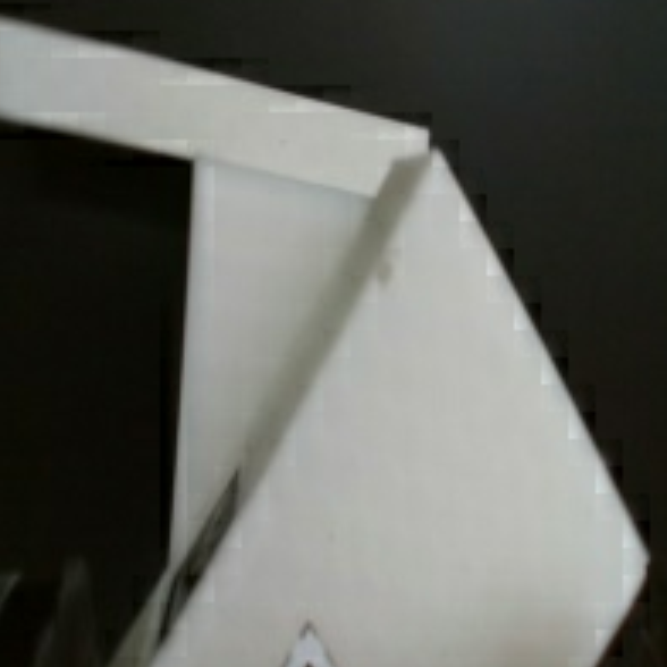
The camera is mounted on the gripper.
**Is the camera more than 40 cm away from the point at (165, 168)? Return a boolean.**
false

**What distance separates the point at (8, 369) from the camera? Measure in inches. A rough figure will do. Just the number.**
9

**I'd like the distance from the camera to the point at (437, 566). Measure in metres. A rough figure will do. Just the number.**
0.09

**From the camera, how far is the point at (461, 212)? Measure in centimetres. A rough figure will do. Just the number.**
9

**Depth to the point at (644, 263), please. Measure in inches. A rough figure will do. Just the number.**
11

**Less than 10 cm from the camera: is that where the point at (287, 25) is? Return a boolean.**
false

